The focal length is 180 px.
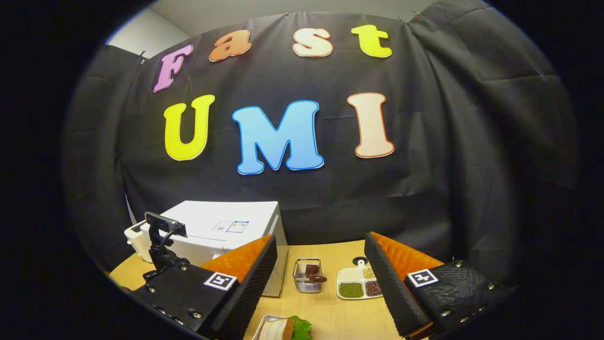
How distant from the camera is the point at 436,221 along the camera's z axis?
22.31 inches

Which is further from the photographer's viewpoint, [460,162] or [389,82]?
[389,82]

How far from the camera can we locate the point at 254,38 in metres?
0.57

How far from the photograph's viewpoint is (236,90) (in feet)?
2.04

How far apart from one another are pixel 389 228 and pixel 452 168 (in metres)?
0.42

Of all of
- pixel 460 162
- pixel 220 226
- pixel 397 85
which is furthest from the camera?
pixel 397 85

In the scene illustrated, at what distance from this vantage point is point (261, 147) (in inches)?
26.21

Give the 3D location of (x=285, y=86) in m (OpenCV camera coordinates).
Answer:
(-0.074, -0.379, 0.623)

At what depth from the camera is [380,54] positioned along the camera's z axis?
578mm

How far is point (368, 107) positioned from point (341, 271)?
0.69m

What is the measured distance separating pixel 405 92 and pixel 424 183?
18.34 inches

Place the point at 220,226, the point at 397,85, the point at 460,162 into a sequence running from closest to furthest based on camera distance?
the point at 220,226
the point at 460,162
the point at 397,85

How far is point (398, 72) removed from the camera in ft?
1.91

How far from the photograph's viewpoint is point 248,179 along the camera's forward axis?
68.1cm

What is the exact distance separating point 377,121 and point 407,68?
37.4 centimetres

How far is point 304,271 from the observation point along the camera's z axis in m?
0.43

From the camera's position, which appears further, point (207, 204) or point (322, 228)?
point (322, 228)

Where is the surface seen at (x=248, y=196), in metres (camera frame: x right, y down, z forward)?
(-0.223, 0.127, 0.690)

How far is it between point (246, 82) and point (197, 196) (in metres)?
0.60

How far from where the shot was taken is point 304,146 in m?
0.66

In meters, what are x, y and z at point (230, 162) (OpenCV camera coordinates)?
(-0.295, -0.034, 0.670)

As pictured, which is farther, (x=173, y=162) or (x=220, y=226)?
(x=173, y=162)

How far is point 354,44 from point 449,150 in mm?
717
